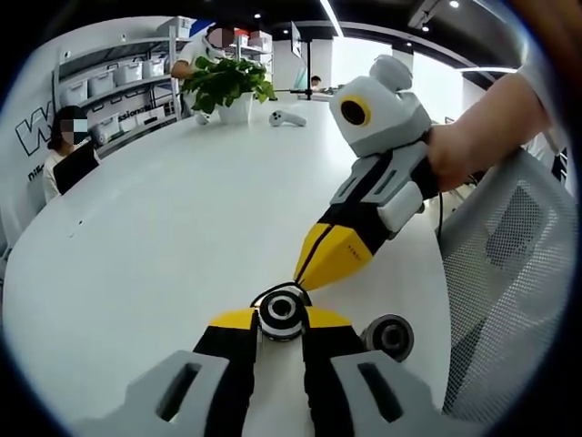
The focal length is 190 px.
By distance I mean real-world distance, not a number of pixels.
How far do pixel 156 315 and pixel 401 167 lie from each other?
23.0 cm

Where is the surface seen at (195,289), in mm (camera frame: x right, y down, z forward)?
(-83, 61, 154)

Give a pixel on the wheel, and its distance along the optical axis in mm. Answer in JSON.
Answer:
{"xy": [281, 311], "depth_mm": 125}

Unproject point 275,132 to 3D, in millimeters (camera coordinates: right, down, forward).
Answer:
(-35, -268, 536)

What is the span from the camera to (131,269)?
0.161m

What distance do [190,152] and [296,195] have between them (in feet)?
1.113

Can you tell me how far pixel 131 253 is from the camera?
0.178 meters

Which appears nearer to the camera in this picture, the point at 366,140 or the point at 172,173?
the point at 366,140

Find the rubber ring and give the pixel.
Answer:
(275, 287)

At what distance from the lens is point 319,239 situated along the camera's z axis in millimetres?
134

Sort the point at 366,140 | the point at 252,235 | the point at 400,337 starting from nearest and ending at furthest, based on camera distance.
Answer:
1. the point at 400,337
2. the point at 366,140
3. the point at 252,235

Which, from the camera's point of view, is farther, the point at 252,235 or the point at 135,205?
the point at 135,205

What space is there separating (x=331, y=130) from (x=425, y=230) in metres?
0.474

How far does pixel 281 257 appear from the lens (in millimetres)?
186

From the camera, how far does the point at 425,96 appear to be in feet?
10.094

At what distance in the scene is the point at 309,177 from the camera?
1.021 feet

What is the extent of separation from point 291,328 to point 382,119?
16.4 cm

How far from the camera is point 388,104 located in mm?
105

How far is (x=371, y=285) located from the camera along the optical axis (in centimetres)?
15.9
